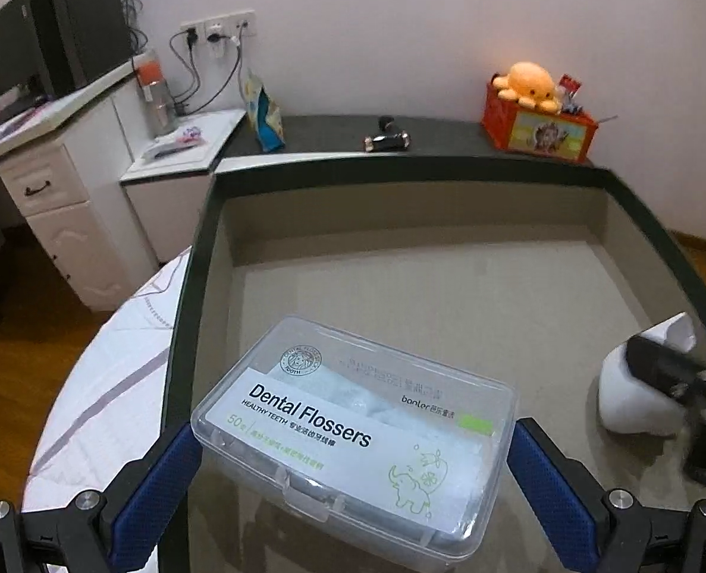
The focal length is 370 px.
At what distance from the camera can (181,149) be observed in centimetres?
93.1

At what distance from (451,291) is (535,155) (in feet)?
3.332

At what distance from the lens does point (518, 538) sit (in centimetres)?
11.7

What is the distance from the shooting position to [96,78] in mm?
723

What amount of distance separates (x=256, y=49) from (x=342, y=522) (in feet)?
4.030

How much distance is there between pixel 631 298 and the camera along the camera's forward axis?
0.665 ft

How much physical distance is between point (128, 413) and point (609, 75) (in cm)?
151.7

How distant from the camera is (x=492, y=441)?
0.088m

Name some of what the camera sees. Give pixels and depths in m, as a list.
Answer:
- floss box (354, 442): 0.089 m
- grey tray (419, 258): 0.224 m

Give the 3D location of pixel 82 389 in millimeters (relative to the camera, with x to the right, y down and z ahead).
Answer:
(-157, 56, 164)

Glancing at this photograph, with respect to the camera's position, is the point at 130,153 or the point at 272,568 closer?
the point at 272,568

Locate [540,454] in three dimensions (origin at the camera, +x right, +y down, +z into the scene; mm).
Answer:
(51, 44, 82)

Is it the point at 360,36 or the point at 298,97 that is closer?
the point at 360,36

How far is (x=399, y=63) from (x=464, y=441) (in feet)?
3.860

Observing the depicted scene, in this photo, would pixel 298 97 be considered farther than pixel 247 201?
Yes

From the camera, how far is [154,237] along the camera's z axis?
3.445ft

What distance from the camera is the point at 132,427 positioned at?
0.151m

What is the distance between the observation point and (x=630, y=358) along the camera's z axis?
13.7 cm
